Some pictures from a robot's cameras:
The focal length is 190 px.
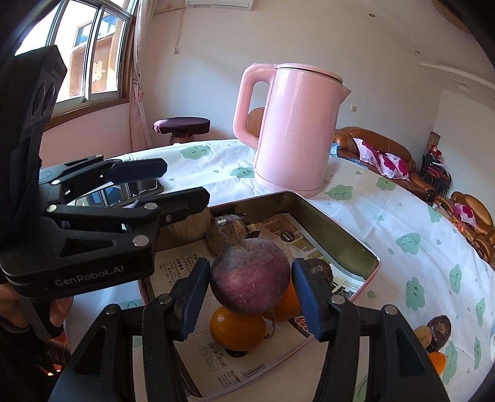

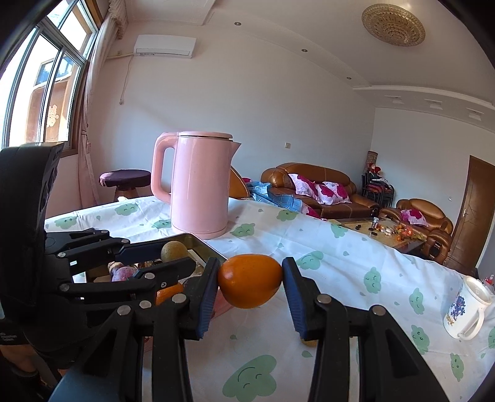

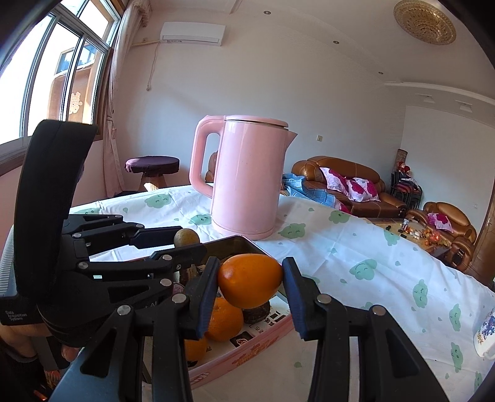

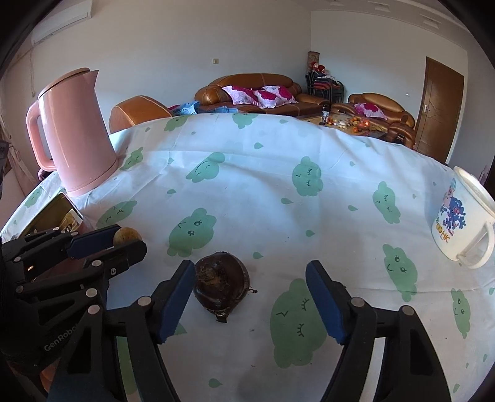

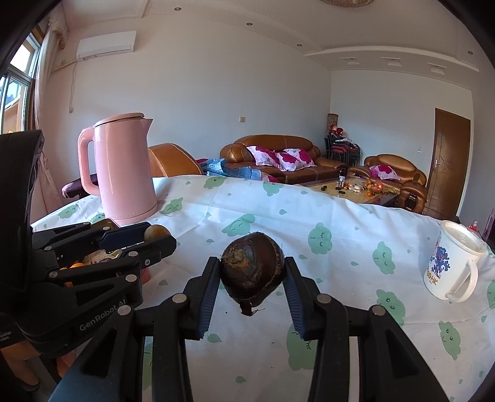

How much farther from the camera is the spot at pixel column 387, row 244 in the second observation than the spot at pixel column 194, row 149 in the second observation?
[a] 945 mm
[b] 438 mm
a
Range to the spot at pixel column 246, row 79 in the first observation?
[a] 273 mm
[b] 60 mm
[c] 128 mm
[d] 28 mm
a
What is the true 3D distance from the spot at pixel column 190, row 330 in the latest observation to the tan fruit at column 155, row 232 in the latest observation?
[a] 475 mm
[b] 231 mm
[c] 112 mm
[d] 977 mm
c
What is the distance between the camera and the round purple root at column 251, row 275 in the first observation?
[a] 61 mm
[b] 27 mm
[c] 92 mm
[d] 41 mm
c
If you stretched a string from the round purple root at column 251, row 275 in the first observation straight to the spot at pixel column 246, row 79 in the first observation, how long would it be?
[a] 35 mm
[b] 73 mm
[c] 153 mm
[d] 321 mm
d
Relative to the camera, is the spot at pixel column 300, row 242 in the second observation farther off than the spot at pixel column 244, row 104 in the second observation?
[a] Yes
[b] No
b
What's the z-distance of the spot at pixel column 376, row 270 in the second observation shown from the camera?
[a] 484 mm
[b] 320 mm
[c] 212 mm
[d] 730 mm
b
